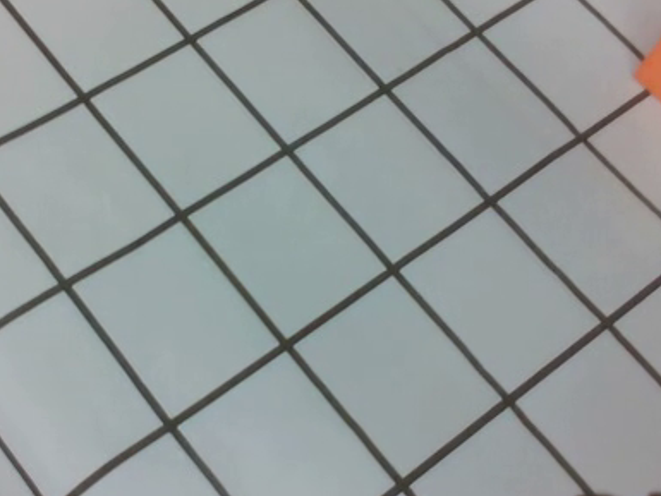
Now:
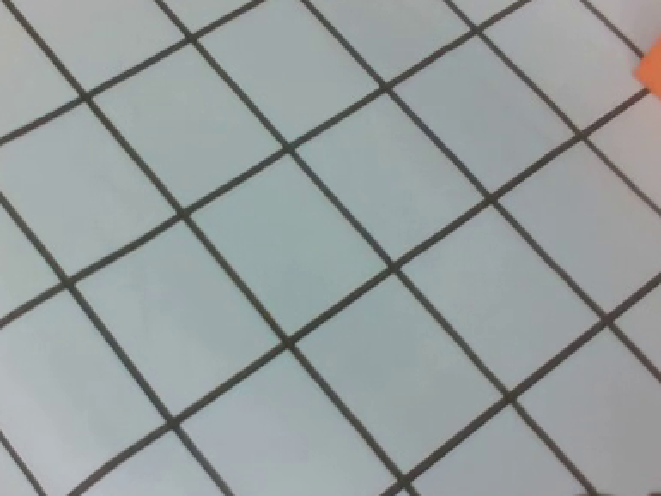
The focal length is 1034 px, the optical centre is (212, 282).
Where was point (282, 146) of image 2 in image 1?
[281, 148]
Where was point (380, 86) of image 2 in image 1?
[379, 88]
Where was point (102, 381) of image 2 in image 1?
[99, 384]
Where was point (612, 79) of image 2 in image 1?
[612, 81]
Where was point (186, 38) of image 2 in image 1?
[185, 39]
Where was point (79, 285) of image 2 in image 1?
[77, 287]
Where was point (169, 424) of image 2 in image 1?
[166, 427]
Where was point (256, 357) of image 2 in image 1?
[254, 360]
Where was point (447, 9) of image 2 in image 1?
[447, 10]
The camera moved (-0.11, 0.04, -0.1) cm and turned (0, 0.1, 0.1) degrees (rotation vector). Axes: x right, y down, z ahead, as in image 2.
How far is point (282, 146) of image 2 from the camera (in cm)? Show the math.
Same point in image 1: (281, 148)
Lens distortion: small
Corrected for the turn = (281, 148) rotated by (0, -0.1, -0.1) degrees = (279, 148)
Shift in x = 279 - 282 = -3 px, too small to triangulate
Depth ~ 31.7 cm
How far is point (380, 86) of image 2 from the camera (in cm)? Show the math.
Same point in image 1: (379, 88)
Lens distortion: small
Corrected for the turn = (379, 88) rotated by (0, -0.1, -0.1) degrees = (377, 88)
Shift in x = 377 - 380 = -3 px, too small to triangulate
Depth ~ 33.1 cm
